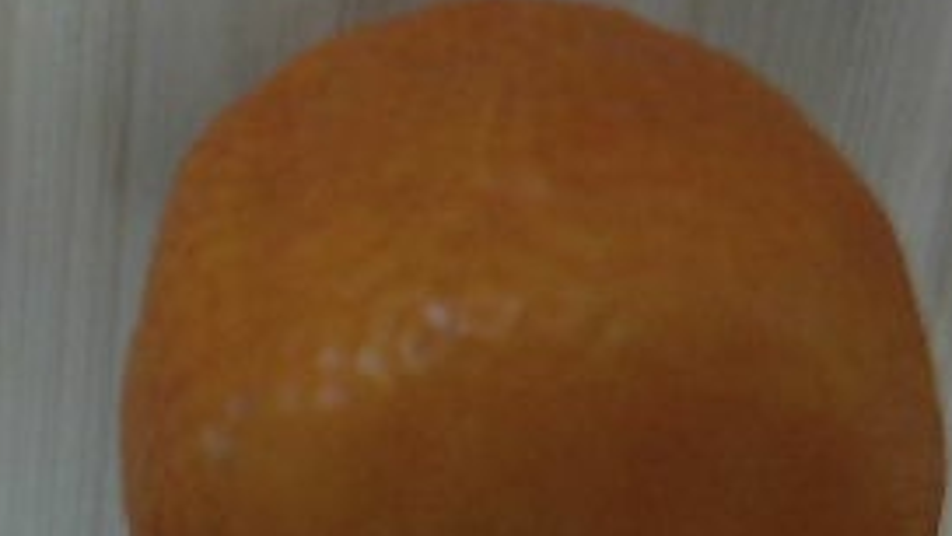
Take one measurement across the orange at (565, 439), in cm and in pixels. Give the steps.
Physical size ≈ 6.7 cm
Edge pixels: (124, 439), (939, 439)
Apparent size = 939 - 124 = 815 px
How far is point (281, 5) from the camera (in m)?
0.176
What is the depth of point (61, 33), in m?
0.178
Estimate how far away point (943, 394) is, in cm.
18.8
